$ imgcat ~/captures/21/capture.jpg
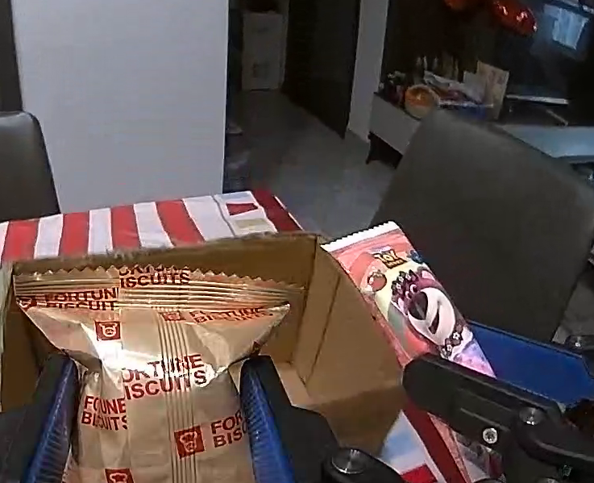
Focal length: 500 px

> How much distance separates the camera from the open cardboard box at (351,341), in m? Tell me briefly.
Approximately 0.4 m.
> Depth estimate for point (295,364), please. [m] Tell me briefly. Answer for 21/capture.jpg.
About 0.4 m.
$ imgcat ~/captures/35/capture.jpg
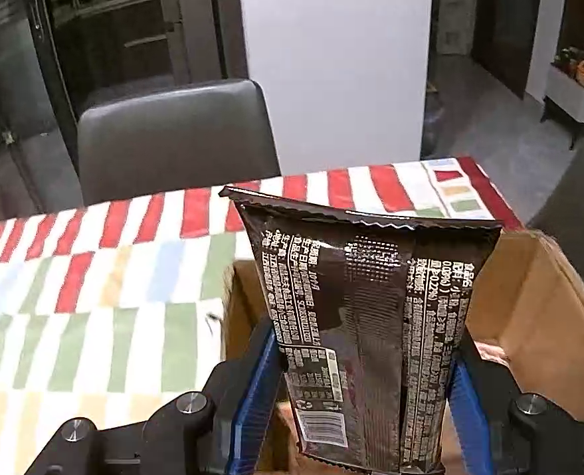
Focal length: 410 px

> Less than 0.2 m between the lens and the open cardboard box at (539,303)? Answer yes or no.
no
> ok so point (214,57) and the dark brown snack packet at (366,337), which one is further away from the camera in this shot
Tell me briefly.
The more distant is point (214,57).
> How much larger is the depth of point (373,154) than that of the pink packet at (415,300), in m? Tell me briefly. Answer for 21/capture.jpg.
About 2.6 m further away.
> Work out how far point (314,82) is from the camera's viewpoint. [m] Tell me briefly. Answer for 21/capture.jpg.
About 3.3 m from the camera.
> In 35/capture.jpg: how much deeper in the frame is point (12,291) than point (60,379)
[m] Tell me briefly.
The gap is 0.1 m.
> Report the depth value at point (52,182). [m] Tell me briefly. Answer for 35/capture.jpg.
1.6 m or so.
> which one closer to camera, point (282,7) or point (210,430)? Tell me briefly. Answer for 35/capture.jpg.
Going with point (210,430).
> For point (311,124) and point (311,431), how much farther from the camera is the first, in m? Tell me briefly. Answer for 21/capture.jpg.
3.1 m farther.
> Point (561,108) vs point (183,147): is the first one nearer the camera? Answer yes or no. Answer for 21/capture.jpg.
no
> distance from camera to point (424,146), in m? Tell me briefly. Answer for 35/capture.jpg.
That's 1.9 m.
